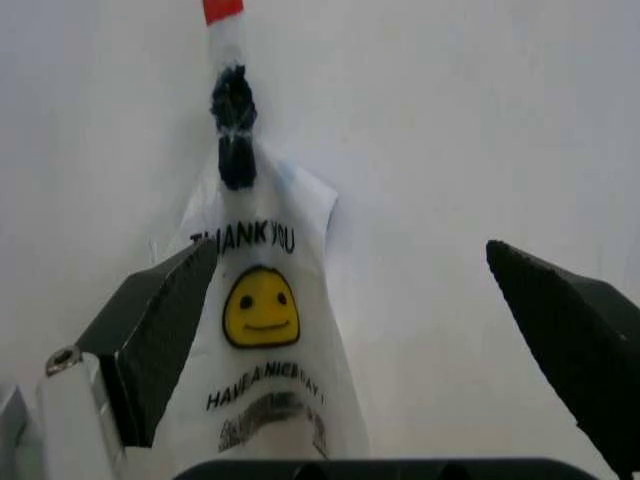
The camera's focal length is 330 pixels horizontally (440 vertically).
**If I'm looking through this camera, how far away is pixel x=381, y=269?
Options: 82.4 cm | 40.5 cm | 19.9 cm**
40.5 cm

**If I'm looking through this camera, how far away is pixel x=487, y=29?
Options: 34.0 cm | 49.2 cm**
34.0 cm

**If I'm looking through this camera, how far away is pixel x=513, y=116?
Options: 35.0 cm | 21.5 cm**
35.0 cm

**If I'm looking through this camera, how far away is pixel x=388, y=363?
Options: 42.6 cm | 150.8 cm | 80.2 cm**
42.6 cm

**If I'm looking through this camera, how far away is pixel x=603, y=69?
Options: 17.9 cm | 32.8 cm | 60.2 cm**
32.8 cm

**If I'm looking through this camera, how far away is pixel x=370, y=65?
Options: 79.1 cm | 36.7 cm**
36.7 cm

